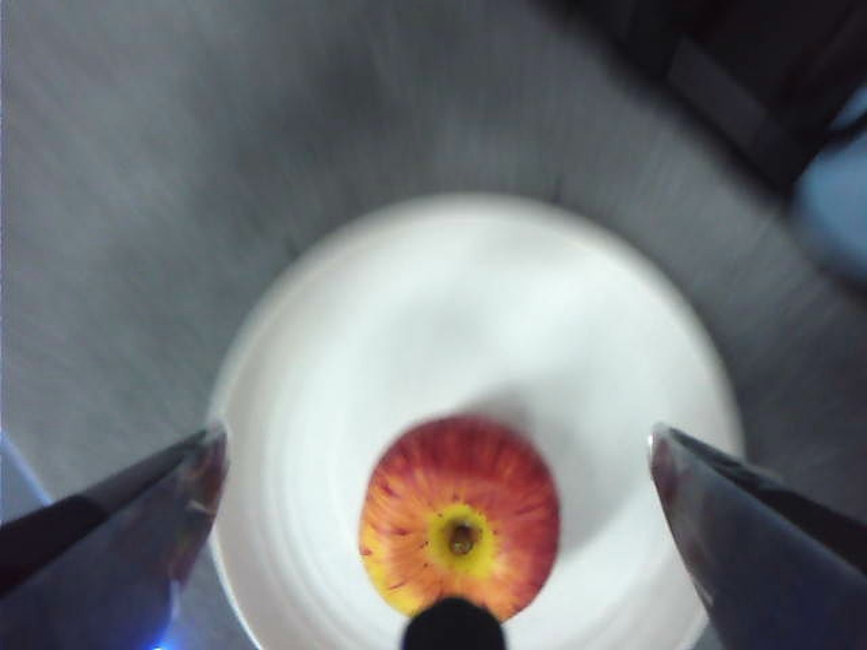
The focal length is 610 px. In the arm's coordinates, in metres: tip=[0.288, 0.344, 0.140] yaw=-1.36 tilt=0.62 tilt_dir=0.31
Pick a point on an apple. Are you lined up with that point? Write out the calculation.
Apple: at (461, 528)
Where the gripper would land, going straight down: (453, 451)
Error right in the image ~ 0.002 m
Error up in the image ~ -0.023 m
Image right, in the arm's axes = (cos(yaw), sin(yaw)) = (cos(-1.36), sin(-1.36)) = (0.209, -0.978)
Image up, in the arm's axes = (-sin(yaw), cos(yaw)) = (0.978, 0.209)
Move = error right * image right + error up * image up = 0.002 * (0.209, -0.978) + (-0.023) * (0.978, 0.209) = (-0.022, -0.007) m
New position = tip + move = (0.288, 0.344) + (-0.022, -0.007) = (0.266, 0.337) m
Distance to move = sqrt((-0.022)**2 + (-0.007)**2) = 0.023 m
Lined up (within 0.02 m)? 0.023 >= 0.02, so no
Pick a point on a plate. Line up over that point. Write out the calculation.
Plate: at (407, 339)
Where the gripper would land, going straight down: (453, 451)
Error right in the image ~ -0.022 m
Error up in the image ~ 0.048 m
Image right, in the arm's axes = (cos(yaw), sin(yaw)) = (cos(-1.36), sin(-1.36)) = (0.209, -0.978)
Image up, in the arm's axes = (-sin(yaw), cos(yaw)) = (0.978, 0.209)
Move = error right * image right + error up * image up = -0.022 * (0.209, -0.978) + 0.048 * (0.978, 0.209) = (0.042, 0.032) m
New position = tip + move = (0.288, 0.344) + (0.042, 0.032) = (0.330, 0.376) m
Distance to move = sqrt(0.042**2 + 0.032**2) = 0.053 m
Already lined up (within 0.02 m)? 0.053 >= 0.02, so no
